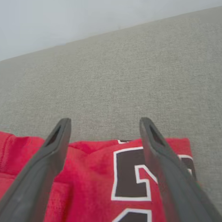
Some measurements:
> Guess how far the red garment at pixel (92, 175) is from the lens. [cm]
14.7 cm
> Check whether the distance from the camera to the spot at pixel (44, 63) is below 50 cm.
yes
> How far away does the spot at pixel (160, 67) sit from the point where this was shot in cm?
23.5 cm
> Is the camera more than 6 cm away from the spot at pixel (135, 213)?
yes
> how about the spot at pixel (123, 39), is it farther than 60 cm from the camera
no
> Quick one: depth of the spot at pixel (123, 60) in cm?
27.2 cm
> Tell me the distance from the viewpoint to the spot at pixel (187, 59). [cm]
22.9 cm
